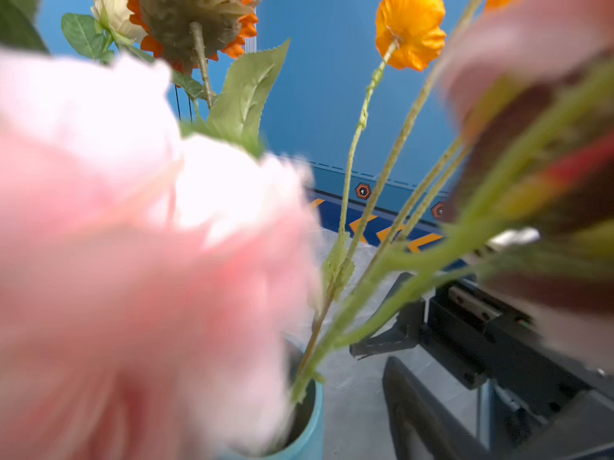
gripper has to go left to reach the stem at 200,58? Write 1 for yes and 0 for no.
1
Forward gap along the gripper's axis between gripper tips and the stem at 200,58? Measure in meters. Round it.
The stem at 200,58 is 0.15 meters ahead.
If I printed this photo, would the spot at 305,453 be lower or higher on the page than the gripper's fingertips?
The spot at 305,453 is lower in the photo.
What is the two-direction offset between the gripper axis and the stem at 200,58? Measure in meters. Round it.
Move 0.06 meters to the left and 0.10 meters up.
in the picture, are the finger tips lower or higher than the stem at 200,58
In the picture, the finger tips appear lower than the stem at 200,58.
